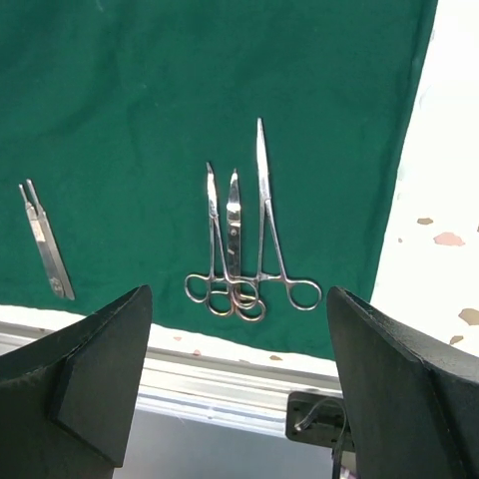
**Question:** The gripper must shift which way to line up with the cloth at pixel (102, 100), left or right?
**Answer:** Left.

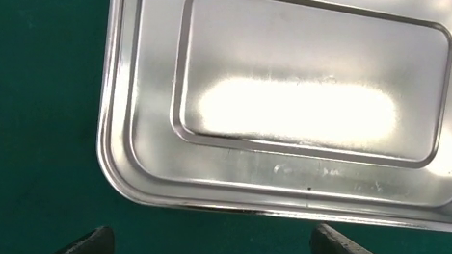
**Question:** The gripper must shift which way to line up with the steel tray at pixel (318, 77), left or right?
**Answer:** Right.

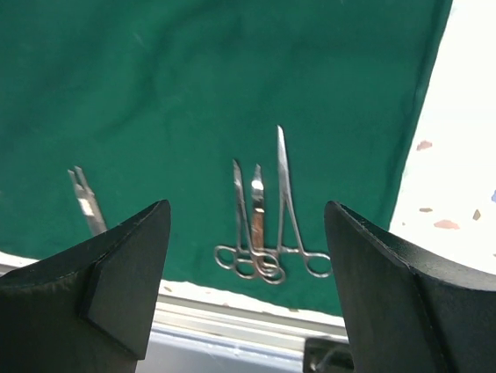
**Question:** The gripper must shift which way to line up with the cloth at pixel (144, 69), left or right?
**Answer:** Left.

